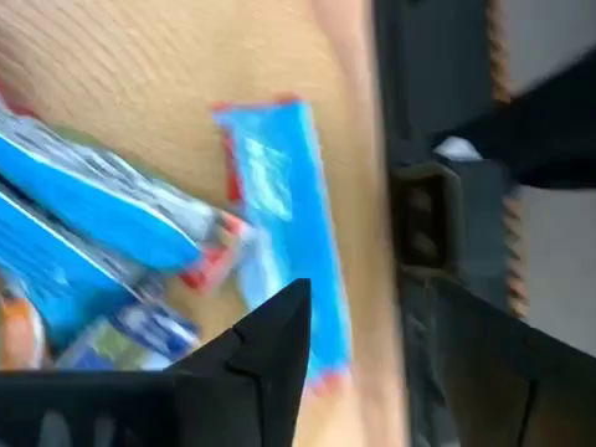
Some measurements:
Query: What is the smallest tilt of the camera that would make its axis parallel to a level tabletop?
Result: approx. 79°
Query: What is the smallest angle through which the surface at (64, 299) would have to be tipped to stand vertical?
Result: approx. 84°
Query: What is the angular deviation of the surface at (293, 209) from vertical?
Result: approx. 85°
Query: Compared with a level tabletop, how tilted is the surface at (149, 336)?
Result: approx. 21°
